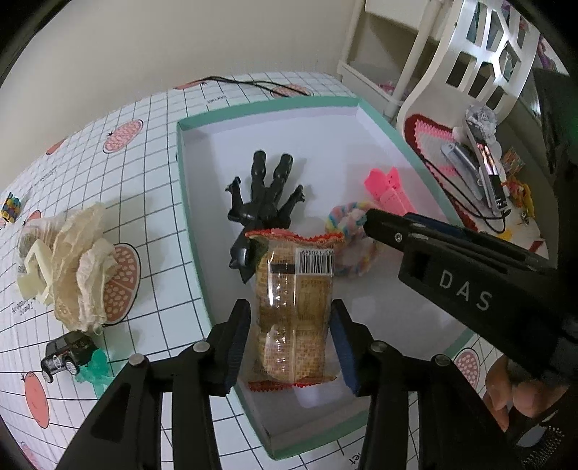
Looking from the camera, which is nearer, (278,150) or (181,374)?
(181,374)

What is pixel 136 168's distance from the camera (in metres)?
0.19

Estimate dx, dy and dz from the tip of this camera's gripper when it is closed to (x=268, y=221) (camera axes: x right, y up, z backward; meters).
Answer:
(-0.013, 0.053, -0.017)

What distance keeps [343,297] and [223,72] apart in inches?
18.72

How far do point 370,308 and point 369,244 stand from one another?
0.05 meters

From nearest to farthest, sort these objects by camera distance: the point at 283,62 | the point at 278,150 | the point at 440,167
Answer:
the point at 278,150, the point at 440,167, the point at 283,62

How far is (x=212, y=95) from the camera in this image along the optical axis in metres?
0.26

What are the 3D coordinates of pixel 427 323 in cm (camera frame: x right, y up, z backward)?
(12.0, -6.4, -15.6)

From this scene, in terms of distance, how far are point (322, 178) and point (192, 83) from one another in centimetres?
30.2

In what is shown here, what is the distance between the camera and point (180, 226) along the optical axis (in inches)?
6.64

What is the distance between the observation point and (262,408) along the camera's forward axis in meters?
0.12

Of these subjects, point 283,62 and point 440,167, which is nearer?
point 440,167

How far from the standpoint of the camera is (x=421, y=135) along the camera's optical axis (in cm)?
27.0

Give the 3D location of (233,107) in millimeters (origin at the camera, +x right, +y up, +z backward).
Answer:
(-58, 150, -197)

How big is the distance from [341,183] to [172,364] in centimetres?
19.4

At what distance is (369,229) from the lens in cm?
13.2

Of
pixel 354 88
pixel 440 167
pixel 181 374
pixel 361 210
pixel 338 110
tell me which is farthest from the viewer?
pixel 354 88

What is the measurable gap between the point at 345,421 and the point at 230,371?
4.26 inches

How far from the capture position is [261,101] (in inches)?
7.96

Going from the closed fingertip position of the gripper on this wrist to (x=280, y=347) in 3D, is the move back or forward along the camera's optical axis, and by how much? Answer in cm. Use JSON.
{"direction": "back", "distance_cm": 2.9}

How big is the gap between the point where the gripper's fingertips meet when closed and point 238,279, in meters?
0.04

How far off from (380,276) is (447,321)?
87mm

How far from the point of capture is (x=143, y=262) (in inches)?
5.96

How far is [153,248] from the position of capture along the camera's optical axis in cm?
15.8

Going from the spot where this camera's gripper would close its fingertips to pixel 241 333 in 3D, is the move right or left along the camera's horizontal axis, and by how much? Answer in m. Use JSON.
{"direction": "left", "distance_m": 0.021}

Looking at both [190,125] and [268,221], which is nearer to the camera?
[268,221]

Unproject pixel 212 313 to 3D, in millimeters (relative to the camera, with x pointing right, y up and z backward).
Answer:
(-52, -45, -143)
